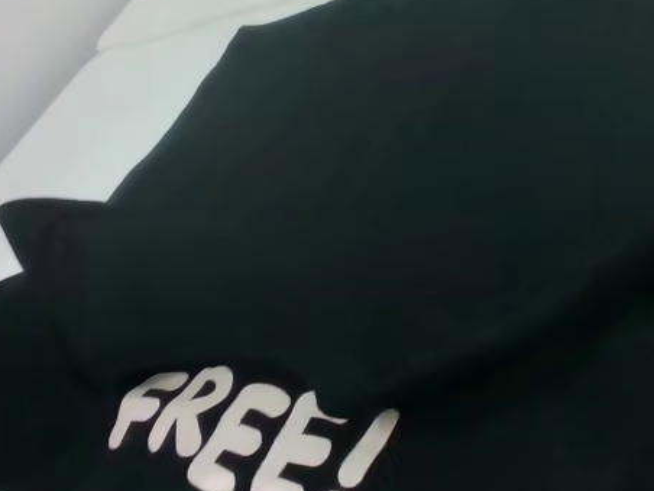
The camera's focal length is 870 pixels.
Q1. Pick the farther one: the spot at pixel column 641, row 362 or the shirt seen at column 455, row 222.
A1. shirt seen at column 455, row 222

